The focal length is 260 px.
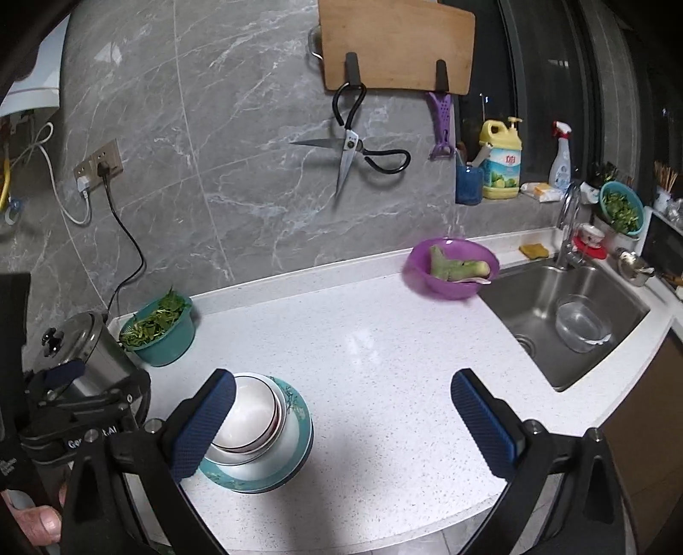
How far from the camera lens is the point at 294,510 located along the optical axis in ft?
0.848

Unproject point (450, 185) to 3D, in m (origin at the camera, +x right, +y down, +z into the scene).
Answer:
(0.266, -0.272, 0.570)

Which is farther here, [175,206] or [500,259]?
[500,259]

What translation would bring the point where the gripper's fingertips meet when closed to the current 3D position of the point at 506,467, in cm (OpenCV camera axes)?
(5.2, 1.9, -7.1)

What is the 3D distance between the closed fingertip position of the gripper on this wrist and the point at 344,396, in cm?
30.5

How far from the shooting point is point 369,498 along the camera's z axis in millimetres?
266

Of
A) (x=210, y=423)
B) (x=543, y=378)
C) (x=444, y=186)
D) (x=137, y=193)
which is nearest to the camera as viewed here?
(x=210, y=423)

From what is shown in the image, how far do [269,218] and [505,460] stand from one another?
0.572 metres

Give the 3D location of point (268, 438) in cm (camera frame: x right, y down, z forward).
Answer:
(-9.2, 17.7, 28.0)

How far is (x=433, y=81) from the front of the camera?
39.2 centimetres

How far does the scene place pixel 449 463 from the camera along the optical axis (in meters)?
0.287

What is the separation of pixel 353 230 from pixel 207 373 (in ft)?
1.483

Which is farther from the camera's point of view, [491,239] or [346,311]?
[491,239]

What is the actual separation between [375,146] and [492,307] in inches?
22.34

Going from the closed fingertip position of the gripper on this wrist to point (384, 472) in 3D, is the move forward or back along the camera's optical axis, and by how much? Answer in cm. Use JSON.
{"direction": "forward", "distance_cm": 16.5}

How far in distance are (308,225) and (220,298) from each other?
290 millimetres

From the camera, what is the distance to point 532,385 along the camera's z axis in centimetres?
35.1

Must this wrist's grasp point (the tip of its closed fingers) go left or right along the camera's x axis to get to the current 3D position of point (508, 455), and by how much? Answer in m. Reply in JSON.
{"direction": "right", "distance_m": 0.051}

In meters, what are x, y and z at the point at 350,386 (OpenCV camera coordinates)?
(0.014, 0.152, 0.421)

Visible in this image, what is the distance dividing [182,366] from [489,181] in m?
0.913

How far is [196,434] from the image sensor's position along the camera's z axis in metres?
0.075

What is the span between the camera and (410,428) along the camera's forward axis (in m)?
0.343

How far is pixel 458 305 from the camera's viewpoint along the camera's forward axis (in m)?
0.548

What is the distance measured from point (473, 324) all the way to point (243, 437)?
46.8cm

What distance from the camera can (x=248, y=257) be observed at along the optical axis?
0.583 meters

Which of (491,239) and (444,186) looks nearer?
(444,186)

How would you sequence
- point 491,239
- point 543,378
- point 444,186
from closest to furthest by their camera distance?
point 543,378 < point 444,186 < point 491,239
